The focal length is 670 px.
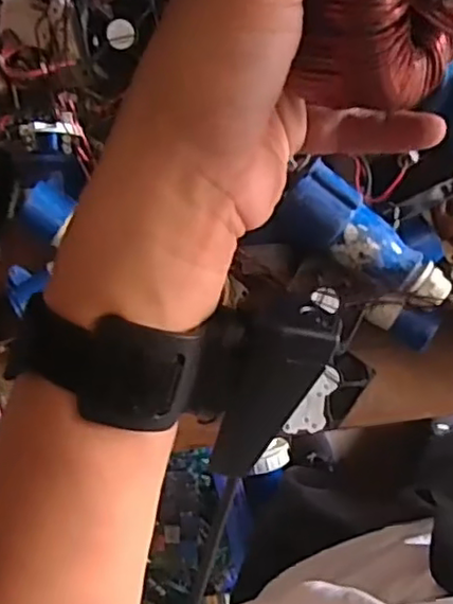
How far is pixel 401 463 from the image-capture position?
1.302m

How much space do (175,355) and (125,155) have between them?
62 mm

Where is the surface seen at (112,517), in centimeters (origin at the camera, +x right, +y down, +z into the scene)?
(-4.0, 7.6, 22.9)

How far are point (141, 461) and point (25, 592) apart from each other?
0.059 metres

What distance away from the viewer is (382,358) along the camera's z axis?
723 mm

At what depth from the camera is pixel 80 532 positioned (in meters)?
0.224

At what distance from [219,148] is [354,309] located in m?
0.531

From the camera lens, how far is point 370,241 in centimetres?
65.3

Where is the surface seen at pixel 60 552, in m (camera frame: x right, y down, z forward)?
(-0.057, 0.086, 0.223)

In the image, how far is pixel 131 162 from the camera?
0.642 ft

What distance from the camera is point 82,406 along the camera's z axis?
0.213 meters

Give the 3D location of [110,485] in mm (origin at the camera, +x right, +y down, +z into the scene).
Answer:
(-39, 63, 223)

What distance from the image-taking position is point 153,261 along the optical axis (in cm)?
20.3

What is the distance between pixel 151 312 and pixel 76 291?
0.078ft

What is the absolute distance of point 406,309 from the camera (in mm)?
692

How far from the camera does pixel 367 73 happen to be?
8.27 inches

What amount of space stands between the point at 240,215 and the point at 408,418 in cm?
58.5
